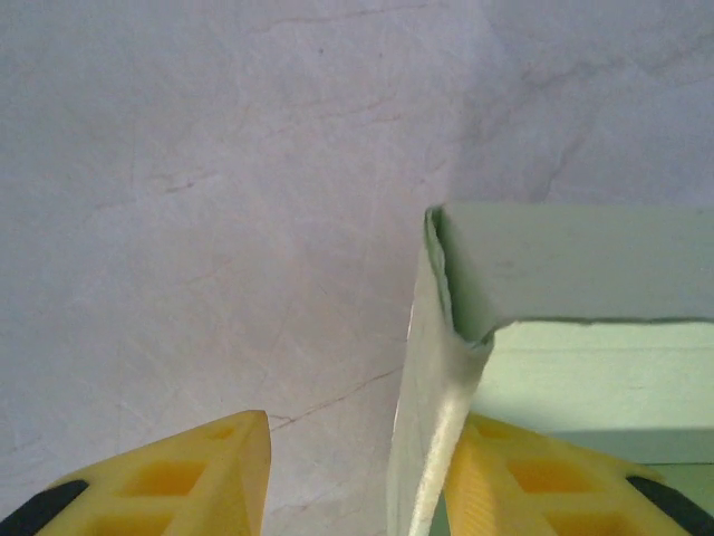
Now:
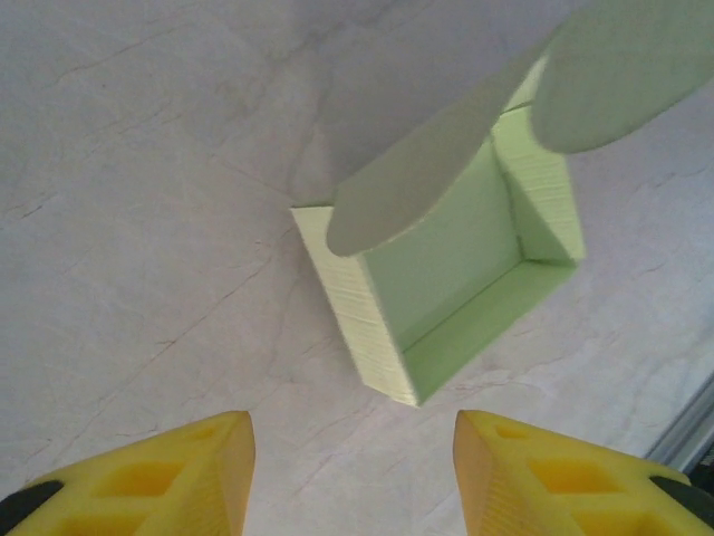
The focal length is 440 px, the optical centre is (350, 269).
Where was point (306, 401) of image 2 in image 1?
out of view
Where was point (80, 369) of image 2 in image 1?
[164, 422]
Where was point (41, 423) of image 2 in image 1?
hidden
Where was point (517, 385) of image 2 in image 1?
out of view
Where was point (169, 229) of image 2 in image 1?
[337, 264]
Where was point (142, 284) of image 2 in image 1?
[280, 328]
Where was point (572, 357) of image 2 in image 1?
out of view
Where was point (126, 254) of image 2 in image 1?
[274, 281]
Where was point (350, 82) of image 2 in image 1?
[610, 137]
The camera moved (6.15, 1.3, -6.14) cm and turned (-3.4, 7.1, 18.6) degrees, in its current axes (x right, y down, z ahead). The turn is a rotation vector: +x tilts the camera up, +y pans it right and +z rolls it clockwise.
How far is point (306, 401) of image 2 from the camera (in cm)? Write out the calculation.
In image 1: out of view, so can't triangulate
Depth ≈ 22.8 cm
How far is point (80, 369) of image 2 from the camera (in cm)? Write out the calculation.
In image 1: (164, 422)
Lens distortion: small
With the camera's turn undone = (164, 422) rotated by (3.4, -7.1, -18.6) degrees = (160, 462)
Shift in y = 462 − 369 = 93 px
Pixels from centre = 462 − 269 = 193 px
Depth = (focal length × move down − pixels from centre × move ahead) ÷ shift = (440 × 1.3 − 193 × (-6.14)) ÷ 93 = (572 − (-1185.02)) ÷ 93 = 1757.02 ÷ 93 = 18.9 cm
